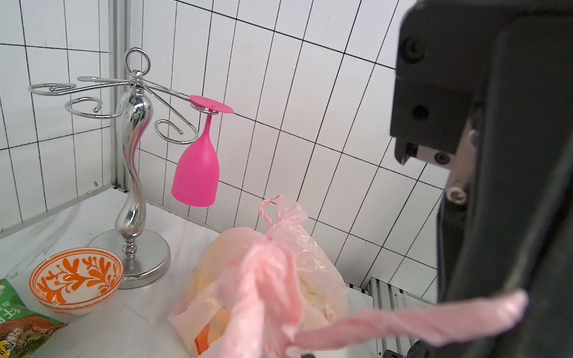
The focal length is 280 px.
Input: Check: the point at (264, 48) nearer than 42 inches to camera?
Output: yep
Input: What is the distance between the camera and the point at (8, 226)?
Output: approx. 19.6 inches
Input: Camera-to-point at (464, 37) range?
Output: approx. 3.2 inches
Input: Please report the distance between the lens and the point at (112, 229).
Output: approx. 21.5 inches
Input: Say the depth of the point at (311, 165).
Output: approx. 25.1 inches
Input: Checking: how far is the point at (291, 95) from my camera right now?
Output: approx. 23.8 inches
